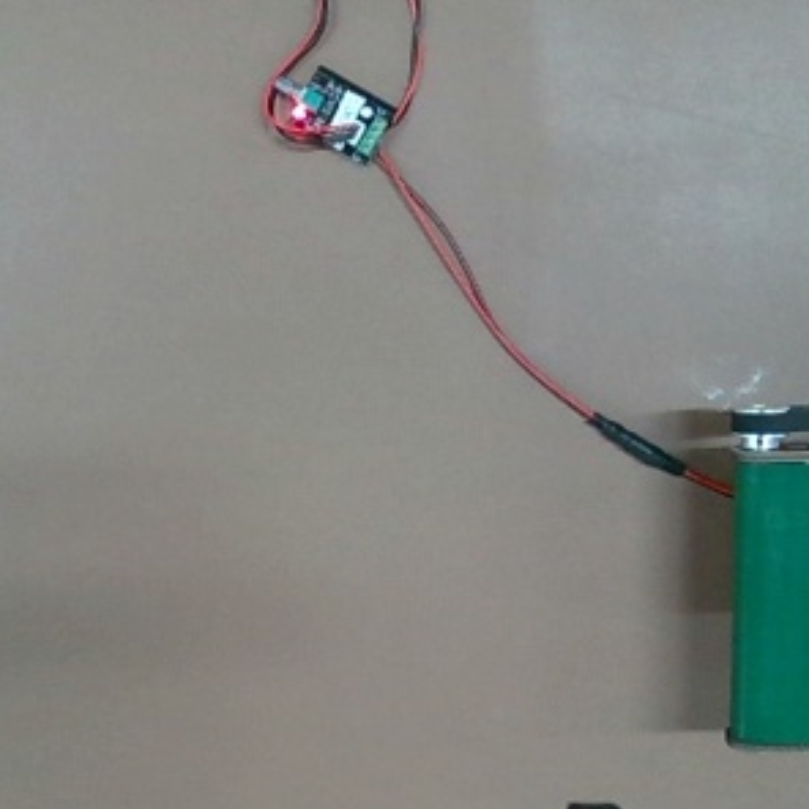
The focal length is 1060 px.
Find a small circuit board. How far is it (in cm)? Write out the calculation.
Pixel: (332, 99)
Edge pixels: (302, 93), (381, 137)
Size in pixels = sqrt((381 - 302)^2 + (137 - 93)^2) = 90 px
Actual size: about 4.8 cm
Depth = focal length * actual size / size in pixels = 1060 * 4.8 / 90 = 56.5 cm
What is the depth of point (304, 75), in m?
0.58
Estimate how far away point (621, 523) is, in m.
0.60
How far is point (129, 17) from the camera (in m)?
0.58
